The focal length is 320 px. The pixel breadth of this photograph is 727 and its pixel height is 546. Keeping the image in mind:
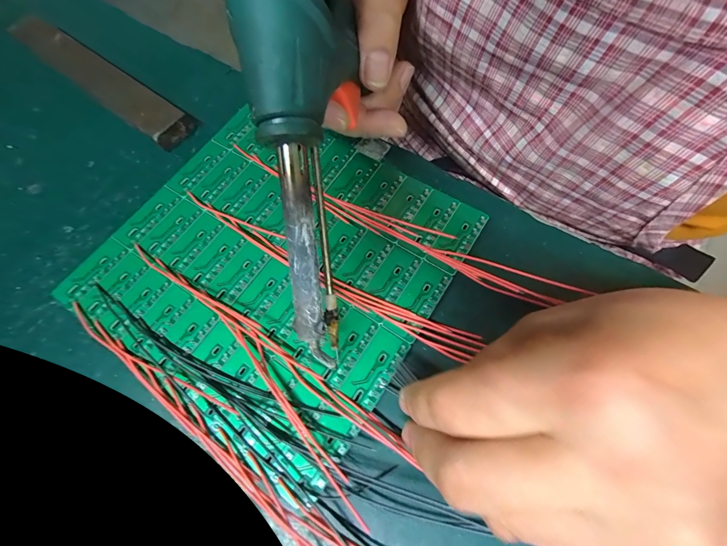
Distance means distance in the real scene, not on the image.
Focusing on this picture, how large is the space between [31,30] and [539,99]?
410 millimetres

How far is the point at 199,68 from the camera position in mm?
334

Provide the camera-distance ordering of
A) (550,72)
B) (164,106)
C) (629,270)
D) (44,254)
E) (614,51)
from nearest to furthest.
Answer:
(614,51) → (550,72) → (629,270) → (44,254) → (164,106)

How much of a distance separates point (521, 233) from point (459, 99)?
97 mm

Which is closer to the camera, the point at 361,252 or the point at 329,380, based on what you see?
the point at 329,380

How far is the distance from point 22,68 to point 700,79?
453 mm

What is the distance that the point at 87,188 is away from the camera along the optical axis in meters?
0.234

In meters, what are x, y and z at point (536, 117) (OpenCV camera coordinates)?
(0.095, -0.085, 0.178)

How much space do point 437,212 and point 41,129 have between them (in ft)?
1.048

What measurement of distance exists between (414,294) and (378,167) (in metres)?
0.093

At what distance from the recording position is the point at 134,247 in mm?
208

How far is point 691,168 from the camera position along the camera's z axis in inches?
5.50

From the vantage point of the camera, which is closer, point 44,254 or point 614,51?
point 614,51

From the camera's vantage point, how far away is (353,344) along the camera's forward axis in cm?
17.8

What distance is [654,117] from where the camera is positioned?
5.34 inches

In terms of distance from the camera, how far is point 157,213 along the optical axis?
21.6 centimetres

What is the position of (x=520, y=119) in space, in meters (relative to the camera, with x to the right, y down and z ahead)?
(0.090, -0.088, 0.186)

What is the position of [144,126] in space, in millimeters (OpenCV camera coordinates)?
(-161, -108, 238)

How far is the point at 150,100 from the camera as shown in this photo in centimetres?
24.3

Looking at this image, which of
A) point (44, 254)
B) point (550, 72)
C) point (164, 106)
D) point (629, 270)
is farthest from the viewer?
point (164, 106)

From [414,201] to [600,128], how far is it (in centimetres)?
10.0

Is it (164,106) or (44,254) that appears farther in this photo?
(164,106)

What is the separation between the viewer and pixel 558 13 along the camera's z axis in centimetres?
13.7
